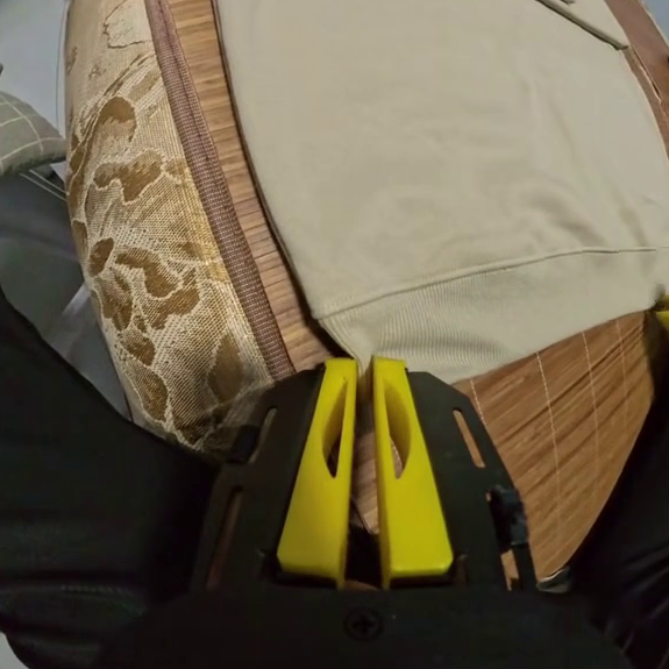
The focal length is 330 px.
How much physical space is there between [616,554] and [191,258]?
1.620 feet

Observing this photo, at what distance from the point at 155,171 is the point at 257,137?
0.202ft

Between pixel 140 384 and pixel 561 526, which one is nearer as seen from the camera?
pixel 140 384

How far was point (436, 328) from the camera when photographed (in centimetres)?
18.5

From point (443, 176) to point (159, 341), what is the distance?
0.199 meters

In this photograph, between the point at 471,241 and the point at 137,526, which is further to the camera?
the point at 471,241

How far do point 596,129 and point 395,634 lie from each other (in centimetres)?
41.7

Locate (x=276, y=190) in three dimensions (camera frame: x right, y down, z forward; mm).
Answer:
(-31, -74, 161)

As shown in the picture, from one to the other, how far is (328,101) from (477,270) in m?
0.139

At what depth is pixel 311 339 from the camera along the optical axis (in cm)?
17.3

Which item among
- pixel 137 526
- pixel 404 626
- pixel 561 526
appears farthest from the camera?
pixel 561 526

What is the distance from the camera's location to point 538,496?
22.5 centimetres

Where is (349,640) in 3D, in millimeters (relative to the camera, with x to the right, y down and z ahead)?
(1, 50, 39)

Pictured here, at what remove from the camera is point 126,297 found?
0.173 meters

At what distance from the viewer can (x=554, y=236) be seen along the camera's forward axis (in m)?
0.211

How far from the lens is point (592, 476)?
251 mm

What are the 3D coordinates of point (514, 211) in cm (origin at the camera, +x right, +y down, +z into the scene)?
(12.6, -9.1, 20.5)

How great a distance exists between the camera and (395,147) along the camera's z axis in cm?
18.6

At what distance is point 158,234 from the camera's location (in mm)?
165

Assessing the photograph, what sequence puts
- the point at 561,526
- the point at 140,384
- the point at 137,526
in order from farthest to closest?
1. the point at 561,526
2. the point at 140,384
3. the point at 137,526

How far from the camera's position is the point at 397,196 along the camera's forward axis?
0.612 feet

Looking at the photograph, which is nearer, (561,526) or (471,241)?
(471,241)

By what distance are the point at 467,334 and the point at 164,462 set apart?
194 mm
